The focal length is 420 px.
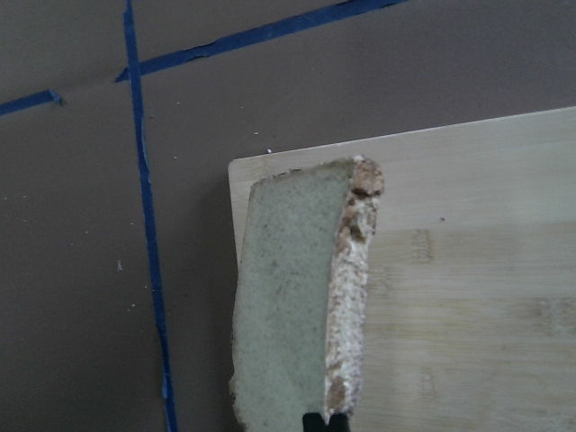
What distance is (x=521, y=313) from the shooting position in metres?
0.216

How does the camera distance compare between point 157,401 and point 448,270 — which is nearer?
point 448,270

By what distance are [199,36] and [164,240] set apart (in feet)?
0.501

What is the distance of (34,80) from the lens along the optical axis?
1.187 feet

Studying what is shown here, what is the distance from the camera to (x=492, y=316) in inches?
8.72

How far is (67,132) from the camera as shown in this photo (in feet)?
1.146

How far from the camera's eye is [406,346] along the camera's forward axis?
0.239 metres

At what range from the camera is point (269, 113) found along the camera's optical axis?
0.281m

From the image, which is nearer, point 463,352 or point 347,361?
point 347,361

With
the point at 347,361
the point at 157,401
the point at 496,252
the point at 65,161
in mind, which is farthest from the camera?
the point at 65,161

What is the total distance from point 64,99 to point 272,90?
191 millimetres

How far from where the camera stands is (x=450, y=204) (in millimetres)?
229

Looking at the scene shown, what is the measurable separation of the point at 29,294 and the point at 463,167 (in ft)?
1.219

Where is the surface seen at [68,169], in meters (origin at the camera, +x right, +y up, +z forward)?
(-0.185, 0.038, 0.350)

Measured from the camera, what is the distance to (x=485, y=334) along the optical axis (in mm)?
223

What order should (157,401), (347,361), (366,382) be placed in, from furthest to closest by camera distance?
(157,401), (366,382), (347,361)

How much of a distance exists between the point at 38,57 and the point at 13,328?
245mm

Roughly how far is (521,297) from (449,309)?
0.119 ft

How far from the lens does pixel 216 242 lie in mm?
299

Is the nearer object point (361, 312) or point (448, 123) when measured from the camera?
point (361, 312)

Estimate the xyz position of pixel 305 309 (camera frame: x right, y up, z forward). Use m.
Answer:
(0.005, -0.031, 0.137)

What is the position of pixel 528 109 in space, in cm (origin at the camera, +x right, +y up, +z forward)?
(12.8, 5.6, 22.2)

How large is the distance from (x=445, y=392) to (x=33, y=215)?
13.94 inches
